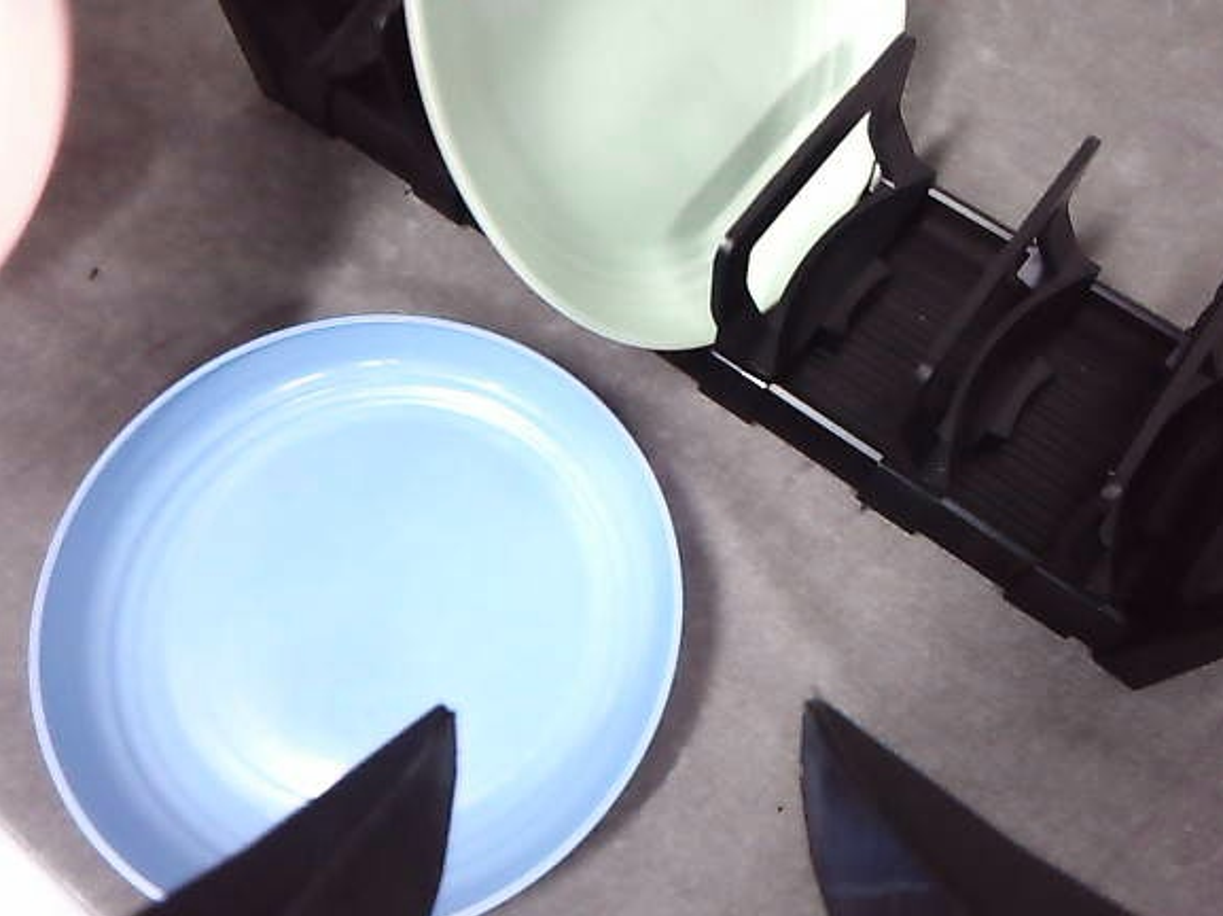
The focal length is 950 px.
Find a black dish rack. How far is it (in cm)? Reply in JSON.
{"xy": [1084, 446], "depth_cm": 33.4}
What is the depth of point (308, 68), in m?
0.36
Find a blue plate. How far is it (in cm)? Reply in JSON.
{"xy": [374, 520], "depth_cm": 32.6}
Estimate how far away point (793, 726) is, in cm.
30.6
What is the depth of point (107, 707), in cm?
29.7
